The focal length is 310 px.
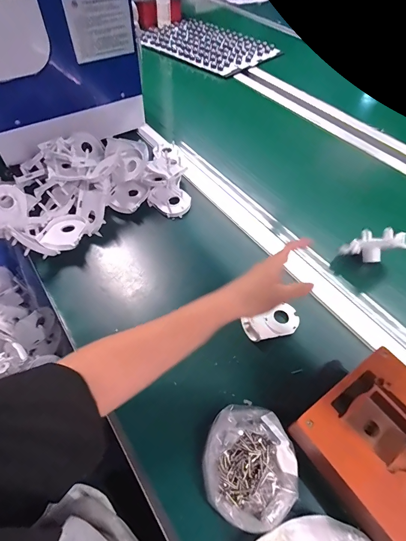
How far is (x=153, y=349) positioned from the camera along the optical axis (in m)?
0.344

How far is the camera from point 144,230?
0.594 metres

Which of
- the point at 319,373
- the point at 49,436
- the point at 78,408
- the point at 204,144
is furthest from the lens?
the point at 204,144

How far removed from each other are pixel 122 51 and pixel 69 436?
2.162ft

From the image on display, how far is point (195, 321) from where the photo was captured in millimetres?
352

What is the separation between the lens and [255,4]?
1456 millimetres

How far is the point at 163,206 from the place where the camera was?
0.608 meters

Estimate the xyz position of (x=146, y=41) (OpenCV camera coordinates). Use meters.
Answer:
(-0.196, -0.794, 1.064)

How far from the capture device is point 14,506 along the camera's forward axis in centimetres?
18.2

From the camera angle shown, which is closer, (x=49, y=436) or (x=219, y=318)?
(x=49, y=436)

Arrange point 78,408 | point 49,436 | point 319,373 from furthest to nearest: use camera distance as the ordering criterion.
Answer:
point 319,373
point 78,408
point 49,436

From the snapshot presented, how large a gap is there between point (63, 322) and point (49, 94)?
0.471 m

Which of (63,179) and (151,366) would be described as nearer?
(151,366)

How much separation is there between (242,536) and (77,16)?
0.765m

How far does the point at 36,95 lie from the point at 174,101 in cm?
85.4

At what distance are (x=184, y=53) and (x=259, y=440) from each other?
114.5 centimetres

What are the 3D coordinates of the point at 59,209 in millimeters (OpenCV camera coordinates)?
(-262, -112, 559)

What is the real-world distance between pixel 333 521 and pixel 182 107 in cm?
142.1

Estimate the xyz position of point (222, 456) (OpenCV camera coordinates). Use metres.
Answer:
(0.022, 0.208, 0.343)

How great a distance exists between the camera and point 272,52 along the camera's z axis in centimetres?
107.1

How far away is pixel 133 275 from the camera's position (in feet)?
1.674

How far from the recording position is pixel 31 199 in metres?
0.578

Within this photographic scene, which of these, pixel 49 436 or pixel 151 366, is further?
pixel 151 366
